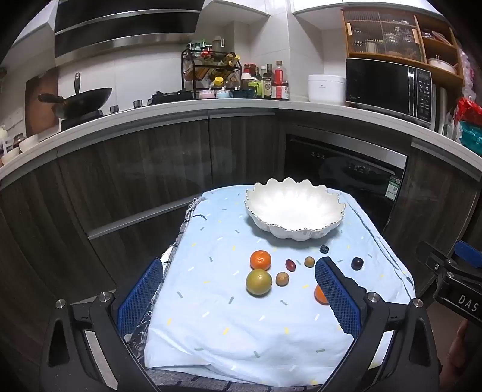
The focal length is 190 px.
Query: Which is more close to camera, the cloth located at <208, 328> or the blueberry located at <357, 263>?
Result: the cloth
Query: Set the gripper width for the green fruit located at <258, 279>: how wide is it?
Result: around 0.046 meters
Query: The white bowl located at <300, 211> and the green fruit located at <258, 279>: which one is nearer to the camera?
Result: the green fruit
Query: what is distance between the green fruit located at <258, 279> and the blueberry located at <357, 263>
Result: around 0.231 meters
